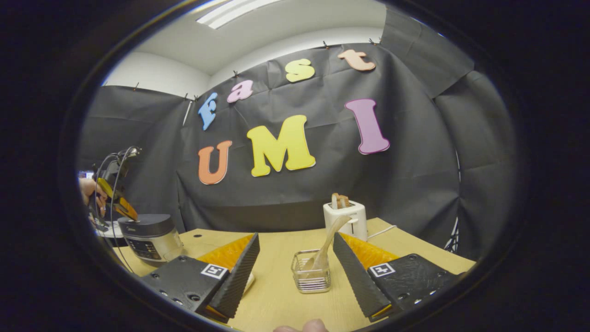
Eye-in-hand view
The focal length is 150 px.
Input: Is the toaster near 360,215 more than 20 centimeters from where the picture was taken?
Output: yes
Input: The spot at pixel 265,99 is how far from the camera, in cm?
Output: 83.3 centimeters
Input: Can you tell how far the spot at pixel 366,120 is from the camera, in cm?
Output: 61.6 centimeters
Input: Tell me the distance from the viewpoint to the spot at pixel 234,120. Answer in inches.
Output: 35.6 inches
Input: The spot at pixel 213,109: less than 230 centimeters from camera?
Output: yes
